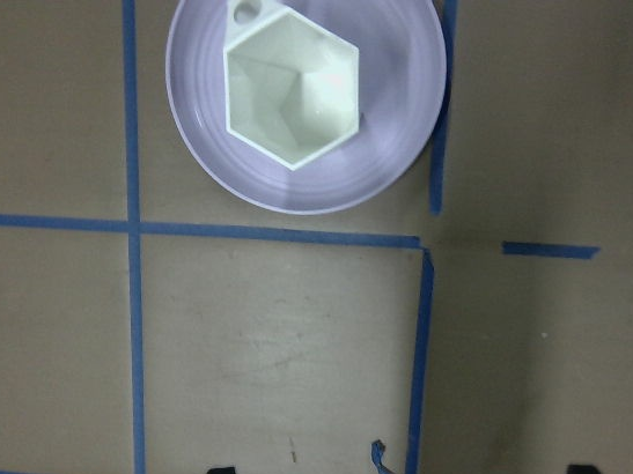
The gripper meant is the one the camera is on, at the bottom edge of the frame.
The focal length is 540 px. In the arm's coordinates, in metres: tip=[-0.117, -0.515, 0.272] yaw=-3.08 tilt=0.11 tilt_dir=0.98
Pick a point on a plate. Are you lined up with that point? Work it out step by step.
Plate: at (395, 145)
Spot straight below the gripper: (402, 284)
Error right in the picture ≈ -0.005 m
Error up in the picture ≈ 0.108 m
Picture right, in the arm's axes = (cos(yaw), sin(yaw)) = (cos(-3.08), sin(-3.08)) = (-0.998, -0.062)
Picture up, in the arm's axes = (-sin(yaw), cos(yaw)) = (0.062, -0.998)
Move = error right * picture right + error up * picture up = -0.005 * (-0.998, -0.062) + 0.108 * (0.062, -0.998) = (0.012, -0.107) m
New position = tip + move = (-0.117, -0.515) + (0.012, -0.107) = (-0.105, -0.622) m
Length of the move = sqrt(0.012^2 + (-0.107)^2) = 0.108 m
Lined up (within 0.02 m)? 0.108 >= 0.02, so no
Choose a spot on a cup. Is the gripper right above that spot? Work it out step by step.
Cup: at (294, 98)
Spot straight below the gripper: (402, 284)
Error right in the picture ≈ -0.080 m
Error up in the picture ≈ 0.142 m
Picture right, in the arm's axes = (cos(yaw), sin(yaw)) = (cos(-3.08), sin(-3.08)) = (-0.998, -0.062)
Picture up, in the arm's axes = (-sin(yaw), cos(yaw)) = (0.062, -0.998)
Move = error right * picture right + error up * picture up = -0.080 * (-0.998, -0.062) + 0.142 * (0.062, -0.998) = (0.089, -0.137) m
New position = tip + move = (-0.117, -0.515) + (0.089, -0.137) = (-0.028, -0.652) m
Length of the move = sqrt(0.089^2 + (-0.137)^2) = 0.163 m
Lined up (within 0.02 m)? 0.163 >= 0.02, so no
